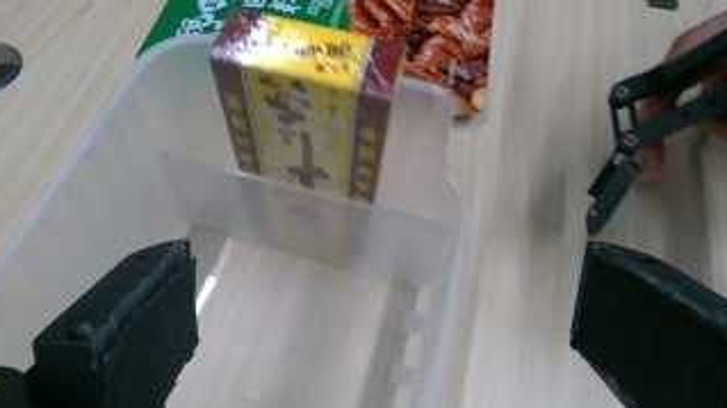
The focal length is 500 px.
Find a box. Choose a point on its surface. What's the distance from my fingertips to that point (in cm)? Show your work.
Where the fingertips would meet: pixel (384, 270), depth ≈ 11.4 cm
Box: pixel (306, 76), depth ≈ 15.0 cm
Forward = object depth − fingertip depth = 15.0 − 11.4 = 3.6 cm
Right of the fingertips ≈ -2.0 cm
Down from the fingertips ≈ -5.6 cm
Straight-line distance = √(forward² + right² + down²) = √(3.6² + (-2.0)² + (-5.6)²) = 7.0 cm
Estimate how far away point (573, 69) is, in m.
0.335
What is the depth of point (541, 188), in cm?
28.6
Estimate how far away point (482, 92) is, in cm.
31.1
